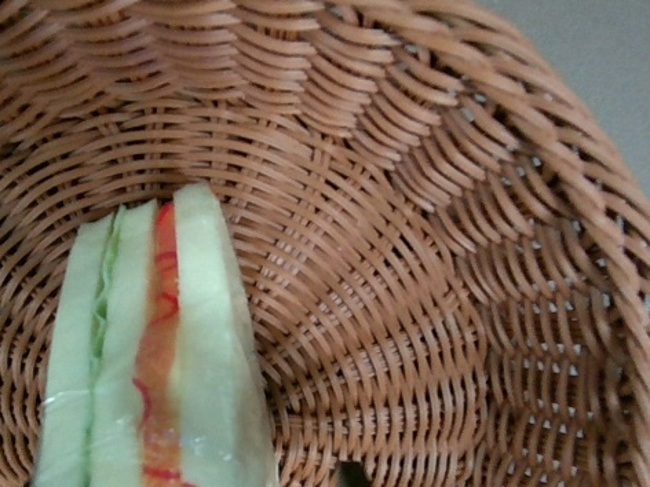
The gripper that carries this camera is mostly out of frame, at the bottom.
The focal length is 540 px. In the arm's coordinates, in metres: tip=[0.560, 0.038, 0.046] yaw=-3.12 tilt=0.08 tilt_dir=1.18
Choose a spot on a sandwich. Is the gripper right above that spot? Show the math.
Sandwich: pixel (154, 435)
Where the gripper would land: (216, 429)
Offset right in the picture ≈ -0.007 m
Offset up in the picture ≈ 0.033 m
Picture right, in the arm's axes = (cos(yaw), sin(yaw)) = (cos(-3.12), sin(-3.12)) = (-1.000, -0.022)
Picture up, in the arm's axes = (-sin(yaw), cos(yaw)) = (0.022, -1.000)
Move = offset right × picture right + offset up × picture up = -0.007 × (-1.000, -0.022) + 0.033 × (0.022, -1.000) = (0.008, -0.033) m
New position = tip + move = (0.560, 0.038) + (0.008, -0.033) = (0.568, 0.005) m
Distance to move = √(0.008² + (-0.033)²) = 0.034 m
Lined up (within 0.02 m)? 0.034 ≥ 0.02, so no
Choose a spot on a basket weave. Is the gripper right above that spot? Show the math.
Basket weave: pixel (451, 284)
Where the gripper would land: (216, 429)
Offset right in the picture ≈ 0.080 m
Offset up in the picture ≈ 0.052 m
Picture right, in the arm's axes = (cos(yaw), sin(yaw)) = (cos(-3.12), sin(-3.12)) = (-1.000, -0.022)
Picture up, in the arm's axes = (-sin(yaw), cos(yaw)) = (0.022, -1.000)
Move = offset right × picture right + offset up × picture up = 0.080 × (-1.000, -0.022) + 0.052 × (0.022, -1.000) = (-0.079, -0.054) m
New position = tip + move = (0.560, 0.038) + (-0.079, -0.054) = (0.481, -0.016) m
Distance to move = √((-0.079)² + (-0.054)²) = 0.096 m
Lined up (within 0.02 m)? 0.096 ≥ 0.02, so no
